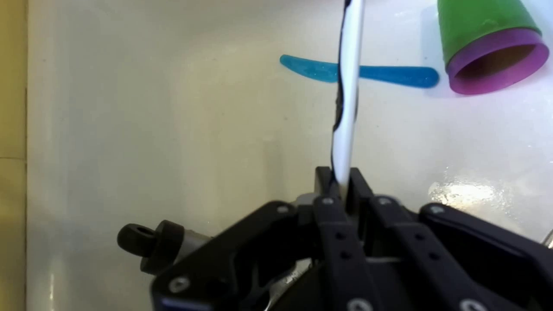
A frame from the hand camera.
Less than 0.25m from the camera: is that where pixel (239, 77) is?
No
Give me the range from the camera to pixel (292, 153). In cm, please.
35.5cm
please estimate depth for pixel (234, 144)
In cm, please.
37.2cm
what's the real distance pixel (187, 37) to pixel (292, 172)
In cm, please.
20.7cm
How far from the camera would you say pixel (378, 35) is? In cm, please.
36.2cm
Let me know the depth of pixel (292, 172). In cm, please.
35.1cm
